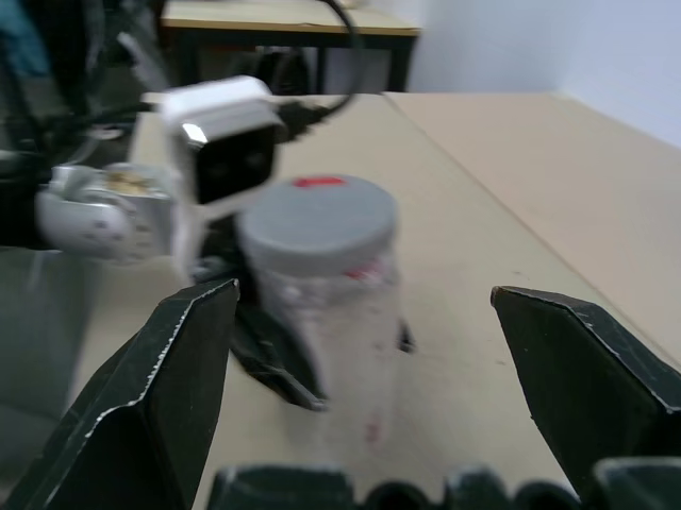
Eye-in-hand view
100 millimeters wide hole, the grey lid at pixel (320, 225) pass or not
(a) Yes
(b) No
a
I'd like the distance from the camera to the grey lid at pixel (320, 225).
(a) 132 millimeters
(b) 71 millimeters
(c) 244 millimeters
a
